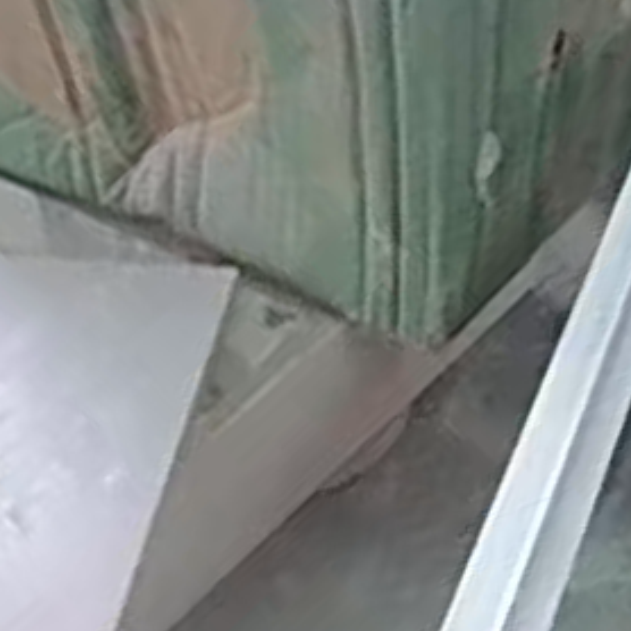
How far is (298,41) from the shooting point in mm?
450

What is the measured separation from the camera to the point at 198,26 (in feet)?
1.570

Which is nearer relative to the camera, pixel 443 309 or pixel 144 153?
pixel 443 309

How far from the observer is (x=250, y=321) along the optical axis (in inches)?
19.94

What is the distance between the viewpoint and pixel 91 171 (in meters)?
0.552

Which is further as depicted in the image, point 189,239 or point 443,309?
point 189,239

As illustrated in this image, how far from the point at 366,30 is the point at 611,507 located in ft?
0.633

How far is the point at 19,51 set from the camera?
523 mm

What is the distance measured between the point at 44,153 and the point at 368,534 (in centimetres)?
17.1

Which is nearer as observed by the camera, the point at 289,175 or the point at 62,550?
the point at 62,550

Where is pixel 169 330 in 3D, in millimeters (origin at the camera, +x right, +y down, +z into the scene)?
(-45, 4, 501)

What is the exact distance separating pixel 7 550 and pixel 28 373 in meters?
0.067

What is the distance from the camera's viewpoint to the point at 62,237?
0.542 metres

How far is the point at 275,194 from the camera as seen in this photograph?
0.500 metres

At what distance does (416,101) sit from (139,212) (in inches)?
5.67

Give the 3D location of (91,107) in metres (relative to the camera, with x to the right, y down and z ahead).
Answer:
(-0.073, -0.068, 0.529)

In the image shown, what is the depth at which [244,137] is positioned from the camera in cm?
49.6

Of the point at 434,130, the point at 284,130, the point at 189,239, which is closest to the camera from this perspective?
the point at 434,130

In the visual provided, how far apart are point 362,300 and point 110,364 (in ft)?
0.260

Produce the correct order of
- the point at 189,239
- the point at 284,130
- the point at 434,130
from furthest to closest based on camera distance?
the point at 189,239
the point at 284,130
the point at 434,130

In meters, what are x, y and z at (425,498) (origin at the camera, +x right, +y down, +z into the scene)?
(0.037, 0.061, 0.549)

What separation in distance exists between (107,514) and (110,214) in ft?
0.440

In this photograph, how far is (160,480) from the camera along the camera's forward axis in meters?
0.458
